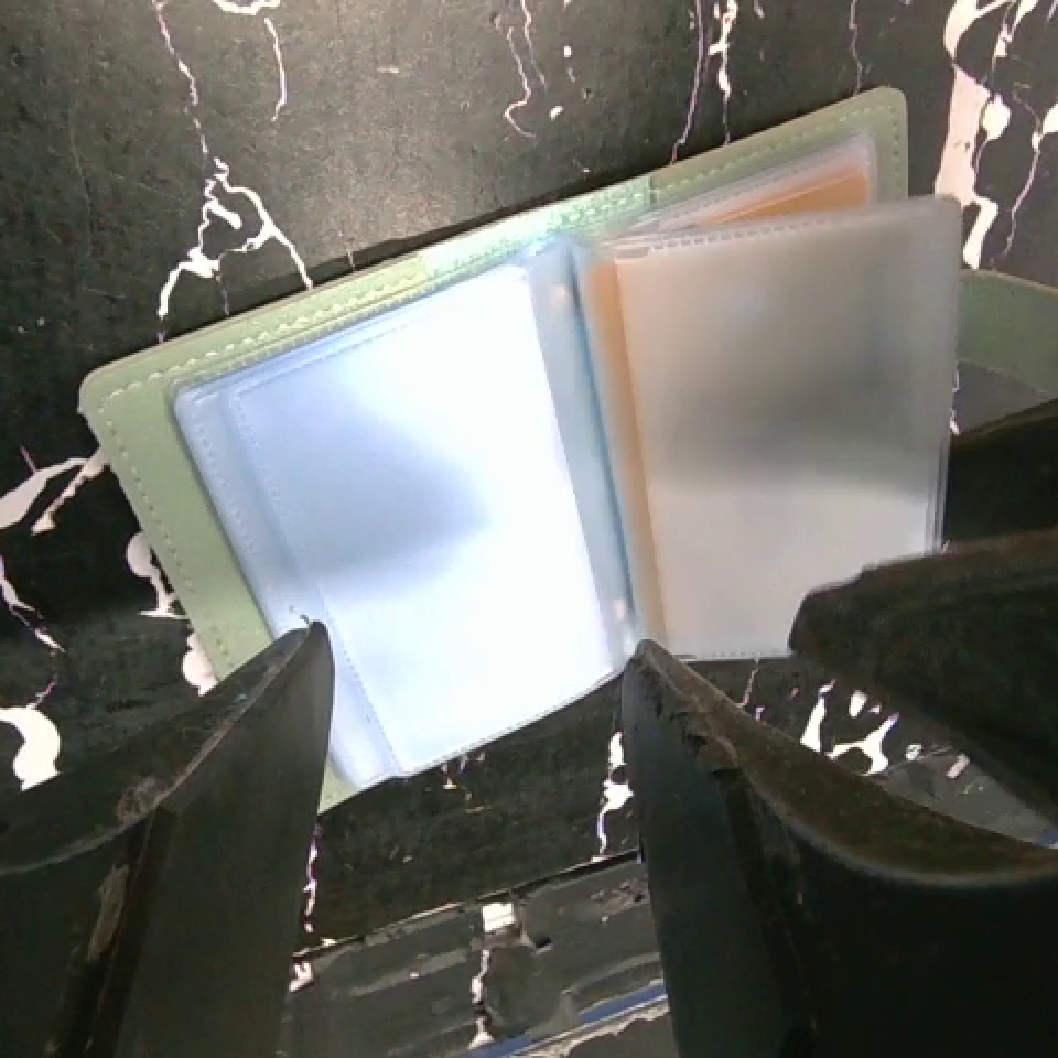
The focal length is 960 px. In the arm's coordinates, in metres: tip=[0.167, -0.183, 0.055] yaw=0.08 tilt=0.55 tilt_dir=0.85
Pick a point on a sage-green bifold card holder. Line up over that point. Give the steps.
Sage-green bifold card holder: pixel (532, 452)
Spot straight below the gripper: (388, 538)
Offset right in the image: about 0.029 m
Offset up in the image: about 0.013 m
Image right, in the arm's axes = (cos(yaw), sin(yaw)) = (cos(0.08), sin(0.08)) = (0.997, 0.080)
Image up, in the arm's axes = (-sin(yaw), cos(yaw)) = (-0.080, 0.997)
Move = offset right * image right + offset up * image up = 0.029 * (0.997, 0.080) + 0.013 * (-0.080, 0.997) = (0.028, 0.015) m
Target = tip + move = (0.167, -0.183) + (0.028, 0.015) = (0.195, -0.168) m
Length of the move = sqrt(0.028^2 + 0.015^2) = 0.032 m
Lined up before the move (within 0.02 m)? 0.032 >= 0.02, so no
